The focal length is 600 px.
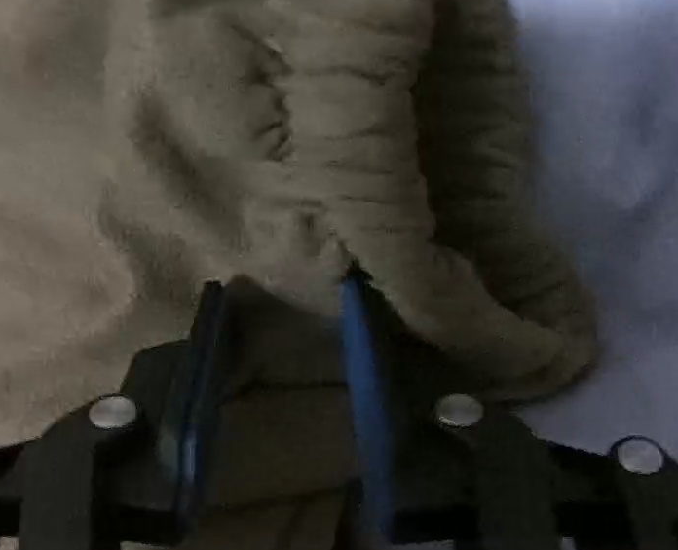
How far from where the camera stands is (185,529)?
0.227ft

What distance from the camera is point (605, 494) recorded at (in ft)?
0.233

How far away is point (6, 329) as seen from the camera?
116 mm

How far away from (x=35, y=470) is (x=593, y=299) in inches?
3.92

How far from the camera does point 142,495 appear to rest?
6.9 centimetres

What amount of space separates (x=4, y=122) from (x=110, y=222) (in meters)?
0.043

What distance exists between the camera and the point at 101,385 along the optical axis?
110mm

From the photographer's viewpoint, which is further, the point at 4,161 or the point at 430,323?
the point at 4,161

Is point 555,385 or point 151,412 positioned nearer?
point 151,412

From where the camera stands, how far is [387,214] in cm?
9.5

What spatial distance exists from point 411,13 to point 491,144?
2.9 cm

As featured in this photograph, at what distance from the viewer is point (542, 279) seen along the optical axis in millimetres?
108

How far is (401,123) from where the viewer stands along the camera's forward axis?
93 mm

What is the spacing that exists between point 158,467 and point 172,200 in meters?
0.051

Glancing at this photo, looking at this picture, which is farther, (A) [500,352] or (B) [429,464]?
(A) [500,352]

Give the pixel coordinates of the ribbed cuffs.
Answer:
(419, 91)

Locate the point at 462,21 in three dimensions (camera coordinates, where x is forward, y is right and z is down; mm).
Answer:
(96, 22, -44)

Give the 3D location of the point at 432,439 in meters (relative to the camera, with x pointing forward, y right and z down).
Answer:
(0.078, 0.013, 0.023)
